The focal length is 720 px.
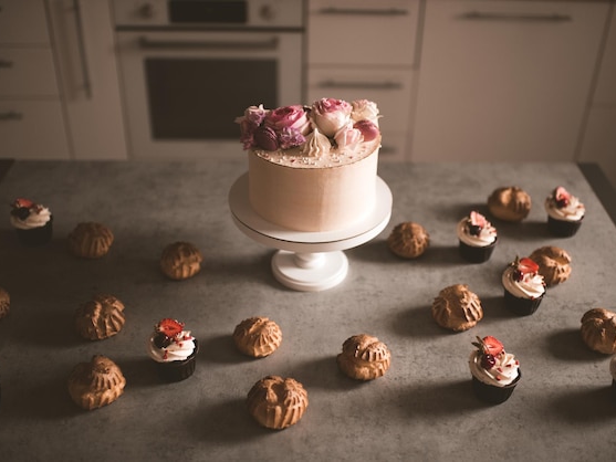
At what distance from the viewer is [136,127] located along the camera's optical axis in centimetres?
312

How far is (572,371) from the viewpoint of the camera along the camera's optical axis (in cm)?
150

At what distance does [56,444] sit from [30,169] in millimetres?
1059

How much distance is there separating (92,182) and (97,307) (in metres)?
0.62

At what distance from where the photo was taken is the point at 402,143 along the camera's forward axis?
321 cm

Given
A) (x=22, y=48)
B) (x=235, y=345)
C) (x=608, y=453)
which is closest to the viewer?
(x=608, y=453)

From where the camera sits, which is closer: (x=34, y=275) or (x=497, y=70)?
(x=34, y=275)

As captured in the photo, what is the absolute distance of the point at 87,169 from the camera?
2139 millimetres

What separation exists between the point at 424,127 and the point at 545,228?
1.32 meters

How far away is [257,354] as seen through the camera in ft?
4.94

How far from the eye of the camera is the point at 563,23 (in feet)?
9.56

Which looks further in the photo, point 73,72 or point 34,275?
point 73,72

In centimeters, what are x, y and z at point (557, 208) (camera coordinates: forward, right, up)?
(188, 66, 6)

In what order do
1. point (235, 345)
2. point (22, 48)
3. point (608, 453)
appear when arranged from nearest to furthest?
point (608, 453), point (235, 345), point (22, 48)

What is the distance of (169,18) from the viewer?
2.88 m

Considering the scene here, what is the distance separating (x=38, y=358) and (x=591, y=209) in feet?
4.85

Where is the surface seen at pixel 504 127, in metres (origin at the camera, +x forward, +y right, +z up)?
(3.17, 0.87, 0.46)

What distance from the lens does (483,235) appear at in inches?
69.5

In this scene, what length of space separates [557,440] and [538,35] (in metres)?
2.06

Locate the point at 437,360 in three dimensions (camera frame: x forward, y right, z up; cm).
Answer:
(152, 27, -28)

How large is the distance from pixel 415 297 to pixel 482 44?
1.64 metres

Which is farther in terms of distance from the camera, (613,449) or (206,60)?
(206,60)

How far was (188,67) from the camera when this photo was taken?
300 cm
